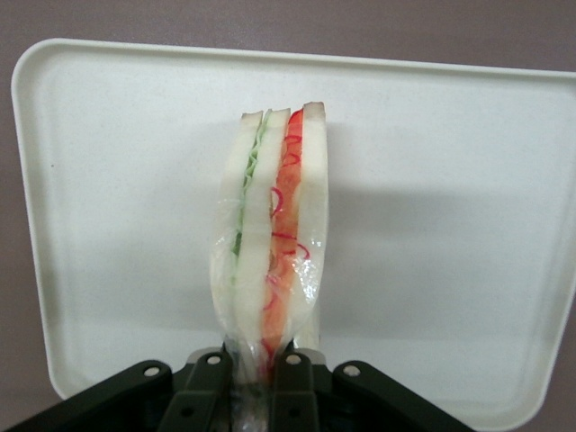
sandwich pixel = (273, 242)
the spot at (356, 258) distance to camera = 252 mm
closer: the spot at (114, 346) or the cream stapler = can't see any cream stapler
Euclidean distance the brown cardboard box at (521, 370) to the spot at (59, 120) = brown cardboard box not found
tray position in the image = (450, 179)
